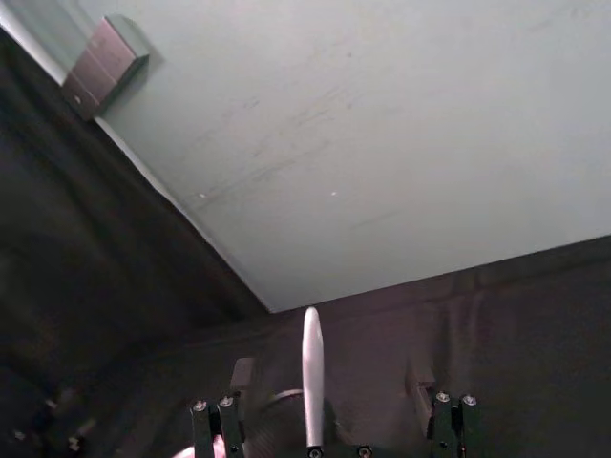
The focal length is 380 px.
<question>How far does the camera sit from the spot at pixel (290, 205)? Use centimetres. No need to be exact. Number only.</question>
<answer>86</answer>
<question>Which is nearest the camera out of the spot at pixel (279, 362) and the spot at pixel (60, 205)?</question>
<answer>spot at pixel (279, 362)</answer>
<question>Tell me the distance from the viewpoint to the spot at pixel (143, 277). Use centimetres. No need to be exact. Number only.</question>
<answer>96</answer>
